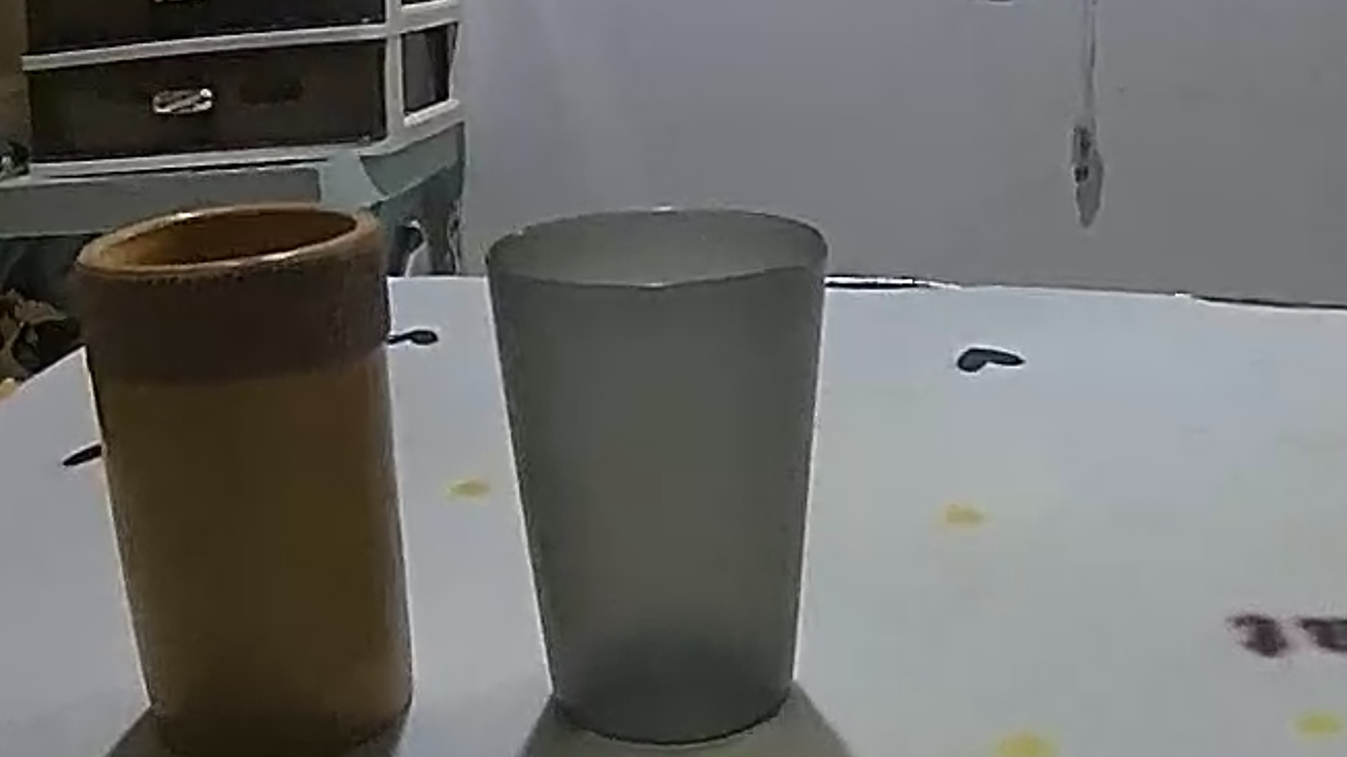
If the brown cup at <230, 325> and the frosted grey cup at <656, 336> are sorted by x with reverse=False, which ends up last, the frosted grey cup at <656, 336> or the brown cup at <230, 325>?
the frosted grey cup

If the image were spun half a turn in its own plane, would the frosted grey cup at <656, 336> lie to the right or left of the brown cup at <230, 325>?
left

